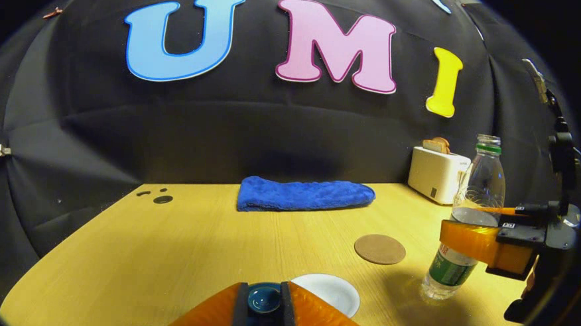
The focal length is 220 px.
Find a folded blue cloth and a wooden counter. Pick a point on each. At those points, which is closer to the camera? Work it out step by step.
Folded blue cloth: at (304, 194), depth ~ 59.4 cm
Wooden counter: at (180, 250), depth ~ 34.4 cm
Compare the depths: 34.4 < 59.4
Answer: wooden counter
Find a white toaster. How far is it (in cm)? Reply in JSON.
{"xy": [438, 173], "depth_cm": 48.4}
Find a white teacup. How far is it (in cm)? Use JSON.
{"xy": [329, 291], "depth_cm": 19.6}
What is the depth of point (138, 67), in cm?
41.9
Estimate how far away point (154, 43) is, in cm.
38.7
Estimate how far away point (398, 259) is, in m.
0.29
